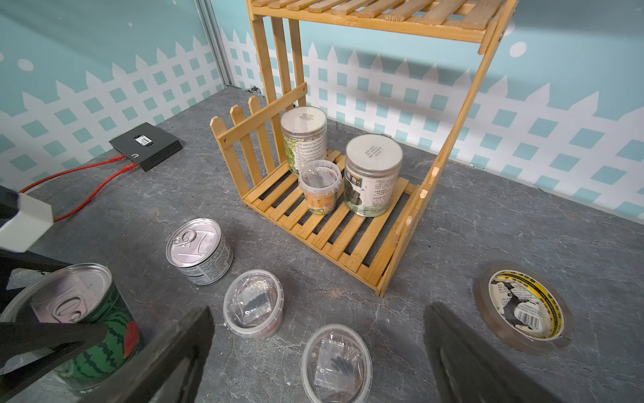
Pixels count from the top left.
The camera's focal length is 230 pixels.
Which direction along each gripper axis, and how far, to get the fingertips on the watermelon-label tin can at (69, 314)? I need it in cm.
Left 22.9 centimeters; down 9.6 centimeters; forward 7.5 centimeters.
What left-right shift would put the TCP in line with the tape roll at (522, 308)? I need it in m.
Right 0.261 meters.
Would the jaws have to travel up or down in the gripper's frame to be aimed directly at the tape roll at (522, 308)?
Down.
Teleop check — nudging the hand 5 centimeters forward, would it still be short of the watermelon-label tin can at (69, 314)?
Yes.
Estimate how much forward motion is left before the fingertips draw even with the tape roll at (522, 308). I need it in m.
0.137 meters.
